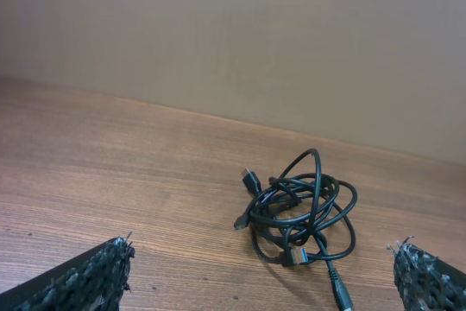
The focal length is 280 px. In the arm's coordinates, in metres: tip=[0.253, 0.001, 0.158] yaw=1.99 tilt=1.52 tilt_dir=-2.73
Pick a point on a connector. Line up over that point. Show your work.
Connector: pixel (341, 294)
Spot straight below the gripper: below the image
Gap right in the image: about 0.109 m
Gap up in the image: about 0.107 m
Image right, in the arm's axes = (cos(yaw), sin(yaw)) = (cos(1.99), sin(1.99)) = (-0.407, 0.913)
Image up, in the arm's axes = (-sin(yaw), cos(yaw)) = (-0.913, -0.407)
Move = gap right * image right + gap up * image up = 0.109 * (-0.407, 0.913) + 0.107 * (-0.913, -0.407) = (-0.142, 0.056) m
Target = tip + move = (0.253, 0.001) + (-0.142, 0.056) = (0.111, 0.057) m
Length of the move = sqrt((-0.142)^2 + 0.056^2) = 0.153 m
Lined up before moving (within 0.02 m)? 0.153 >= 0.02, so no
